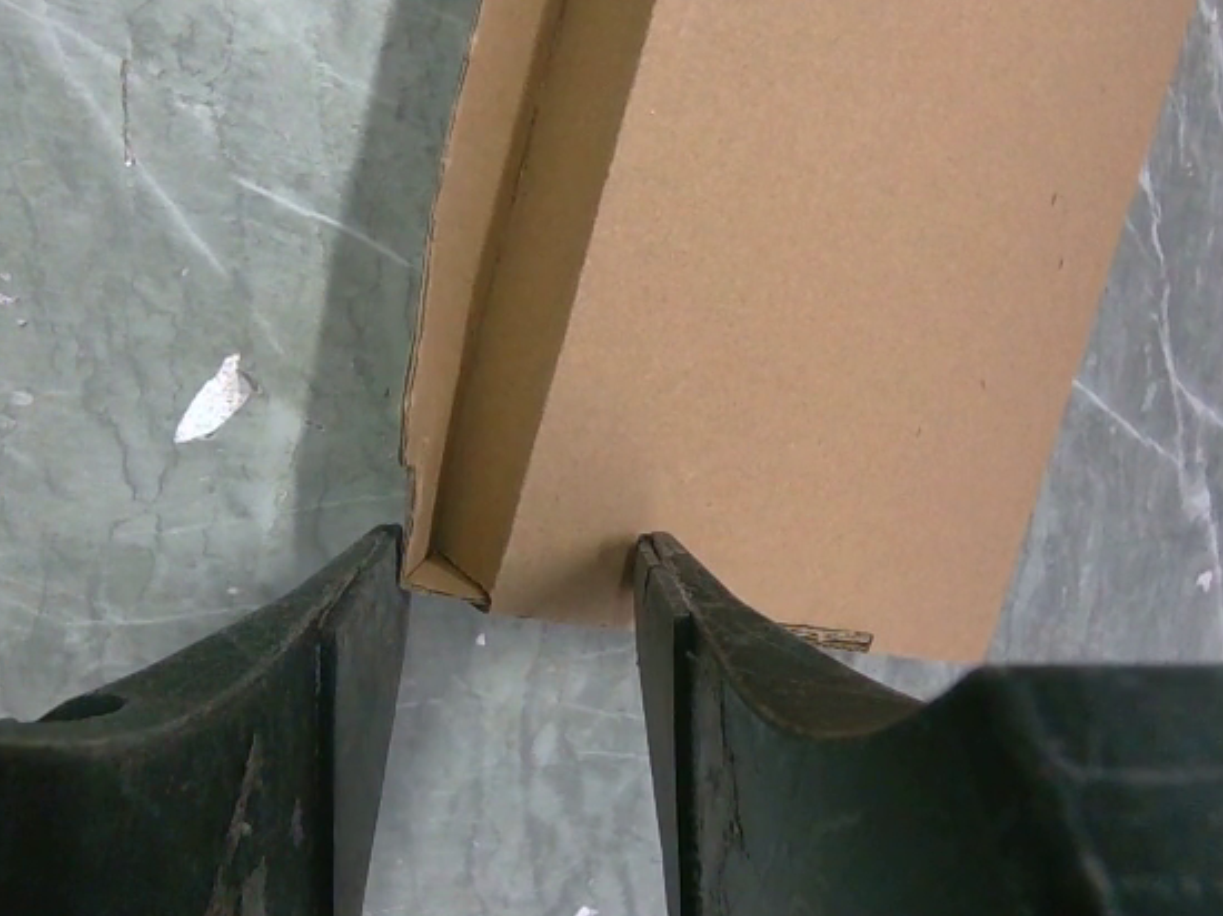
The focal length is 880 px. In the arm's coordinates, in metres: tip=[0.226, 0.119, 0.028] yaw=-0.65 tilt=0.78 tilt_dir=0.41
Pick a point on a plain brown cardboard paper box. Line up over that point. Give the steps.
Plain brown cardboard paper box: pixel (788, 185)
Spot straight below the gripper: (536, 539)
Error right in the picture ≈ 0.043 m
Error up in the picture ≈ 0.059 m
Picture right, in the arm's axes = (cos(yaw), sin(yaw)) = (cos(-0.65), sin(-0.65)) = (0.796, -0.605)
Picture up, in the arm's axes = (-sin(yaw), cos(yaw)) = (0.605, 0.796)
Move = error right * picture right + error up * picture up = 0.043 * (0.796, -0.605) + 0.059 * (0.605, 0.796) = (0.070, 0.021) m
Goal = tip + move = (0.226, 0.119) + (0.070, 0.021) = (0.296, 0.140) m
Distance to move = sqrt(0.070^2 + 0.021^2) = 0.073 m
Lined up already (within 0.02 m)? 0.073 >= 0.02, so no
